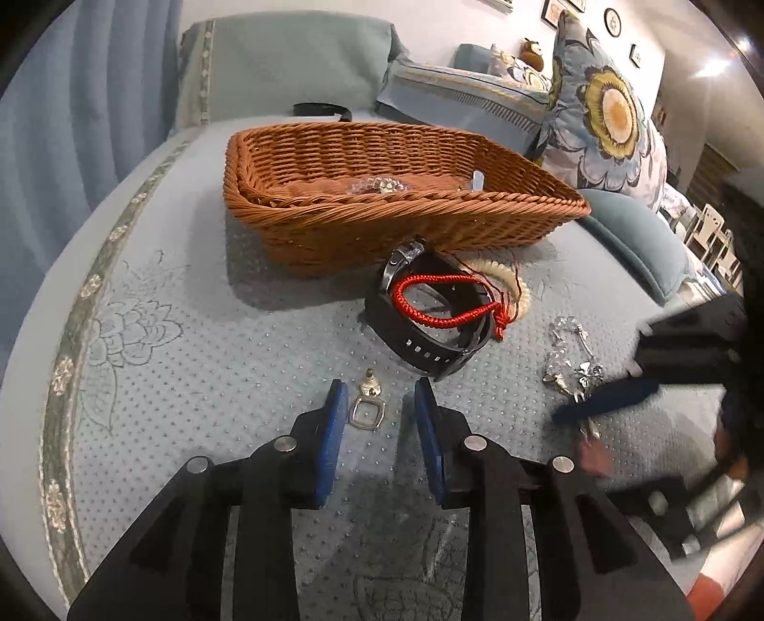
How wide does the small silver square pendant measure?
1.4 centimeters
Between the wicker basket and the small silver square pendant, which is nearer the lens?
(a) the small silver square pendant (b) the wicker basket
a
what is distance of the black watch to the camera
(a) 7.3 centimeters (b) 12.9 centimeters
b
